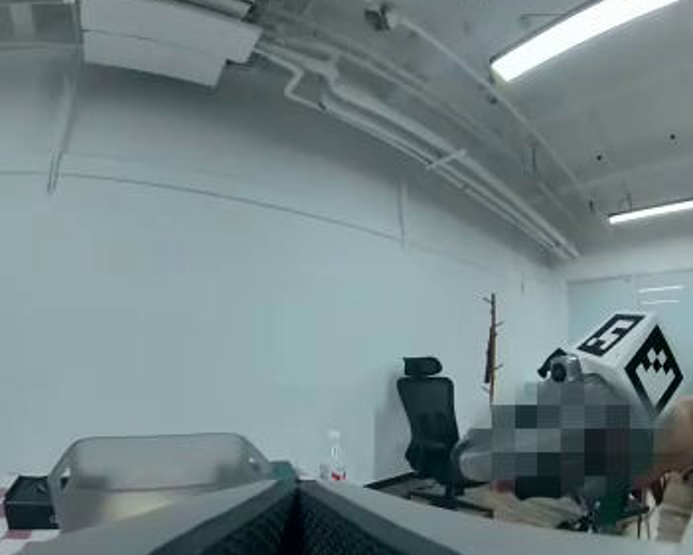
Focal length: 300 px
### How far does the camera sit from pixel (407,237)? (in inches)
About 107.1 in.

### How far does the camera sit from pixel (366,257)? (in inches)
About 94.0 in.

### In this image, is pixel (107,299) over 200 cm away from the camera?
No.

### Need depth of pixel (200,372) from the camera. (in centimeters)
About 150.4 cm.

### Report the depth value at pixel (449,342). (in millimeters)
About 2835 mm.

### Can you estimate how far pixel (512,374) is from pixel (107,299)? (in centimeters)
About 425.7 cm.

